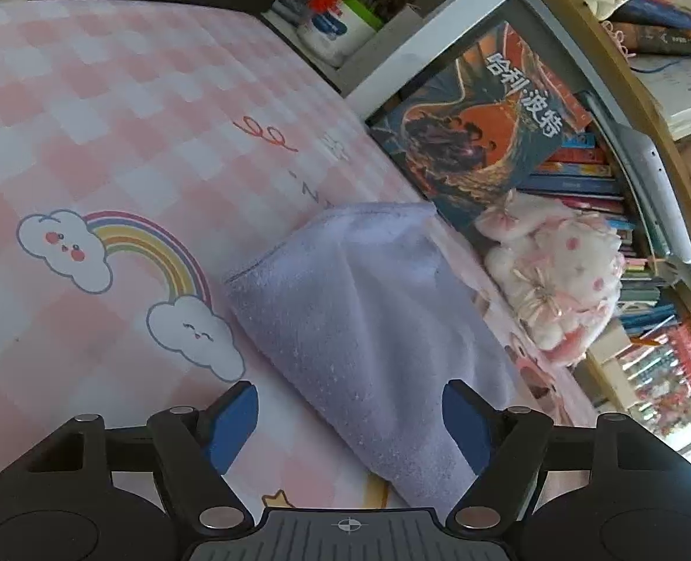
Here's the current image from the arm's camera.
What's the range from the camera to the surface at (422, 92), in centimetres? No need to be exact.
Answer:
48 centimetres
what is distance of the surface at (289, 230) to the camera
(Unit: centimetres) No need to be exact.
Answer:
26 centimetres
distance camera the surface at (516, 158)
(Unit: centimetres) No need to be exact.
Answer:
47 centimetres
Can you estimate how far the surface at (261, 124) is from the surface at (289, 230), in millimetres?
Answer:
107 millimetres
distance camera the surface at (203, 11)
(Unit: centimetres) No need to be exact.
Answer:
36 centimetres
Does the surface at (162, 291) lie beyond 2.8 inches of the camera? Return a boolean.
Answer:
True
